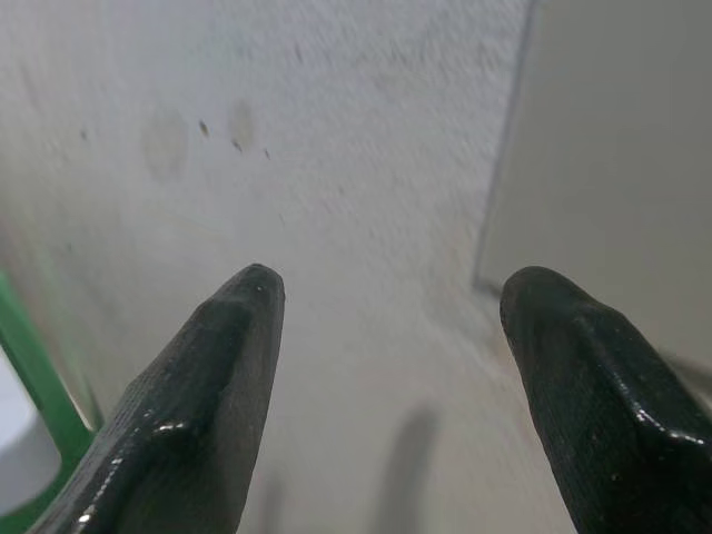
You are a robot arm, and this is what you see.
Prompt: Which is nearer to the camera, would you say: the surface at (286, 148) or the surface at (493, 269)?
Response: The surface at (493, 269)

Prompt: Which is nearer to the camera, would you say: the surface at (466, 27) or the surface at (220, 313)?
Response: The surface at (220, 313)

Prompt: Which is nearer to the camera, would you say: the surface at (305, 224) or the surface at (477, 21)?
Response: The surface at (477, 21)

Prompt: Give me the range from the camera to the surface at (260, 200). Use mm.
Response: 235 mm

